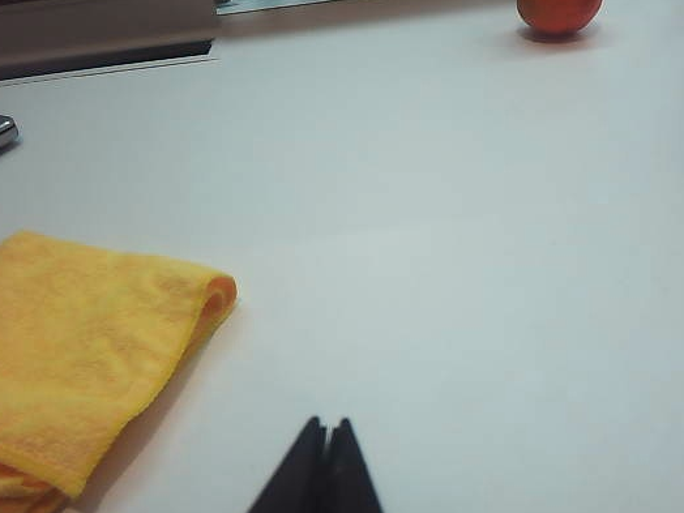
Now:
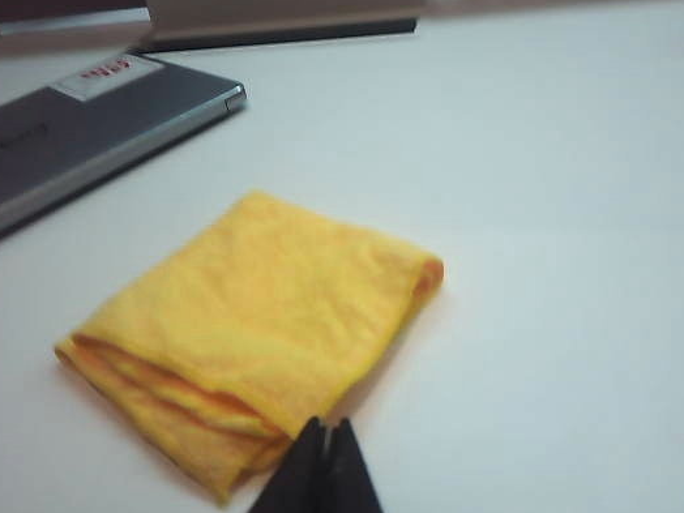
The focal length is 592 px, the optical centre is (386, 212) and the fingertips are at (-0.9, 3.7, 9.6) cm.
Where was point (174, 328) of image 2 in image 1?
out of view
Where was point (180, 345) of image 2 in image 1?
out of view
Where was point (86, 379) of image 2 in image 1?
out of view
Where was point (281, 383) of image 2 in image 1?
[45, 434]
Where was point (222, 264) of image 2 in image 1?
out of view
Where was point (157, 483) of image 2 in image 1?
out of view
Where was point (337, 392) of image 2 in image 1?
[112, 431]
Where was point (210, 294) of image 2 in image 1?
out of view
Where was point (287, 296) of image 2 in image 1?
[59, 340]
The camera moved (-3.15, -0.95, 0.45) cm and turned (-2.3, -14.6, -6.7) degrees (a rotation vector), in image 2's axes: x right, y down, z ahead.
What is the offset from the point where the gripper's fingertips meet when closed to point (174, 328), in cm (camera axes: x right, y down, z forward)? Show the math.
Same point in image 1: out of view, so can't triangulate
Depth by eye ≈ 29.0 cm
Right of the camera = (x - centre x) × depth / focal length = (174 - 386) × 29.0 / 592 = -10.4 cm
Down from the camera = (y - centre y) × depth / focal length = (328 - 212) × 29.0 / 592 = 5.7 cm
From the fingertips = (right, down, depth) - fingertips = (-10.4, 5.7, 29.0) - (-0.9, 3.7, 9.6) = (-9.5, 2.0, 19.4) cm
Between the fingers? no
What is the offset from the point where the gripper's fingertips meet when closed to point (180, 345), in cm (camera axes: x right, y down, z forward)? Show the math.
Same point in image 1: out of view, so can't triangulate
Depth by eye ≈ 27.8 cm
Right of the camera = (x - centre x) × depth / focal length = (180 - 386) × 27.8 / 592 = -9.7 cm
Down from the camera = (y - centre y) × depth / focal length = (345 - 212) × 27.8 / 592 = 6.2 cm
From the fingertips = (right, down, depth) - fingertips = (-9.7, 6.2, 27.8) - (-0.9, 3.7, 9.6) = (-8.8, 2.5, 18.2) cm
Between the fingers? no
